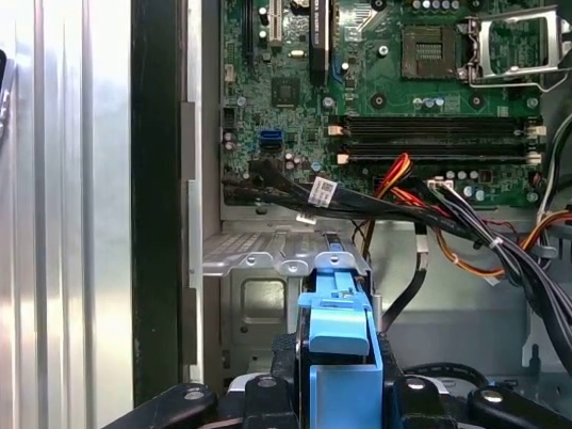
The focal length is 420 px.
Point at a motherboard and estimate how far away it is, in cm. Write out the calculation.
Position in the image: (354, 54)
Opposite edges: (222, 61), (536, 65)
Apparent size = √((536 - 222)² + (65 - 61)²) = 314 px
Real size ≈ 23.6 cm
Distance = focal length × real size / apparent size = 420 × 23.6 / 314 = 31.6 cm
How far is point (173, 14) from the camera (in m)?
0.165
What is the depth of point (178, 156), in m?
0.167
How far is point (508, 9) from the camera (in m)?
0.321
